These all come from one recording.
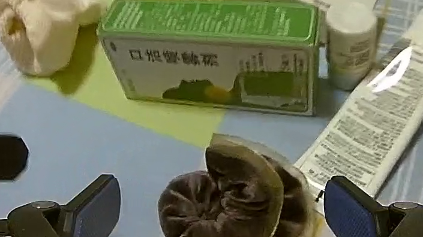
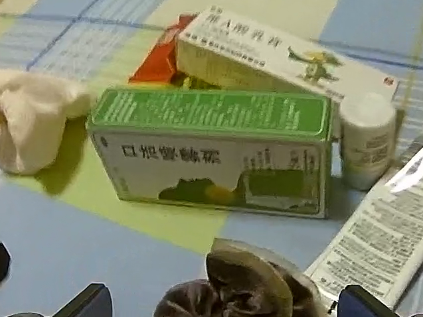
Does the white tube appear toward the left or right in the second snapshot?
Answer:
right
